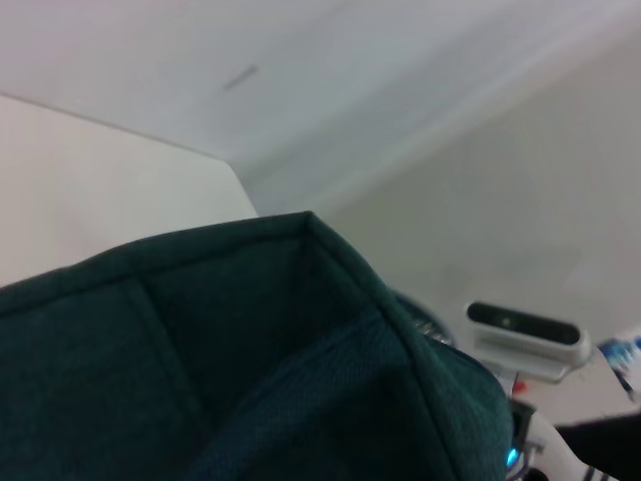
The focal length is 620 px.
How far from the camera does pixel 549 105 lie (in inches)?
55.93

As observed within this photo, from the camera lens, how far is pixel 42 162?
1.617 ft

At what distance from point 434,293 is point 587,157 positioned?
0.473 m

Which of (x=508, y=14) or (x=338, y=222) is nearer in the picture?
(x=508, y=14)

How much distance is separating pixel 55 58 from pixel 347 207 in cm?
109.3

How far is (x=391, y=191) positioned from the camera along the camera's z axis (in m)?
1.520

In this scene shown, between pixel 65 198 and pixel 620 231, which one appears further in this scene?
pixel 620 231

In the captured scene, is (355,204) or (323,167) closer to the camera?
(323,167)

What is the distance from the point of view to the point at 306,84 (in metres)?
0.782

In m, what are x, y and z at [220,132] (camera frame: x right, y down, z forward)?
(-0.127, -0.138, 0.789)

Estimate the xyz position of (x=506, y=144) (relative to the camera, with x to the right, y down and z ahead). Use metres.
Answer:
(0.433, -0.223, 1.457)

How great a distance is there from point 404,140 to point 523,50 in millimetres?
311

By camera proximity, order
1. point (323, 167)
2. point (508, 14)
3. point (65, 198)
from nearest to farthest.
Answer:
point (65, 198)
point (508, 14)
point (323, 167)

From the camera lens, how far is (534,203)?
147.3cm

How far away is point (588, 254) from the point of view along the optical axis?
147.6 centimetres

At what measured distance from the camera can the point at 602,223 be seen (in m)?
1.457

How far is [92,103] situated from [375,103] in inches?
20.75

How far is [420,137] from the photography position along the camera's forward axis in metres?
1.397

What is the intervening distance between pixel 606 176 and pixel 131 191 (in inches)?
46.72

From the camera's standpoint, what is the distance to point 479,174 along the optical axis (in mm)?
1479

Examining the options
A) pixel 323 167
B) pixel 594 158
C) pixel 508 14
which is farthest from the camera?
pixel 594 158

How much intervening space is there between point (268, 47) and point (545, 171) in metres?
1.002

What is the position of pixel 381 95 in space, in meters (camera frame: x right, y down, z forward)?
(0.095, -0.227, 0.969)
